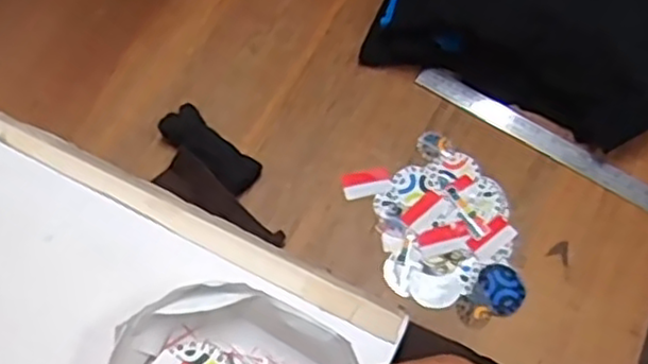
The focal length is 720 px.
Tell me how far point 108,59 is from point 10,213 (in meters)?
0.328

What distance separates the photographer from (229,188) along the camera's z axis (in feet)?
2.696

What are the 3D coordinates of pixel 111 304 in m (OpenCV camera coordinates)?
(-0.176, 0.101, 0.604)

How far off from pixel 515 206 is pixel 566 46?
195 mm

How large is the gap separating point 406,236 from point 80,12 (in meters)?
0.518

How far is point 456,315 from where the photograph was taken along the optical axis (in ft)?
2.501

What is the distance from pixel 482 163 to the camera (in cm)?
84.3

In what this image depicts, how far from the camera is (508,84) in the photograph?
2.822 feet

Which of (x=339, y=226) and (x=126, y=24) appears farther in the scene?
(x=126, y=24)

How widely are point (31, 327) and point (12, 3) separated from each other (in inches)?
21.33

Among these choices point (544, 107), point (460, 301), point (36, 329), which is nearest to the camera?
point (36, 329)

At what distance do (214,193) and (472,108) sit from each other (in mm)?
328

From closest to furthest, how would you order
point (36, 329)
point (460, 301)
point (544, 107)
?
point (36, 329) → point (460, 301) → point (544, 107)

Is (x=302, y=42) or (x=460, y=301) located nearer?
(x=460, y=301)

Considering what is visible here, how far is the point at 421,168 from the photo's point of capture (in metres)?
0.834

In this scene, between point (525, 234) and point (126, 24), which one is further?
point (126, 24)

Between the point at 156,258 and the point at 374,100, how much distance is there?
0.374m

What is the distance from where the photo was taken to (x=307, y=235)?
0.813 meters

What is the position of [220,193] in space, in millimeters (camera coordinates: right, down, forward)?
(-117, 13, 822)

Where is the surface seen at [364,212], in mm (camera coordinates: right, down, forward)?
(47, 35, 820)

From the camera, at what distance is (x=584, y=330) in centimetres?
76.4

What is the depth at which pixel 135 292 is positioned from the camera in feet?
1.993

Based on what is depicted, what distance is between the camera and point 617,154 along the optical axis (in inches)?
33.49
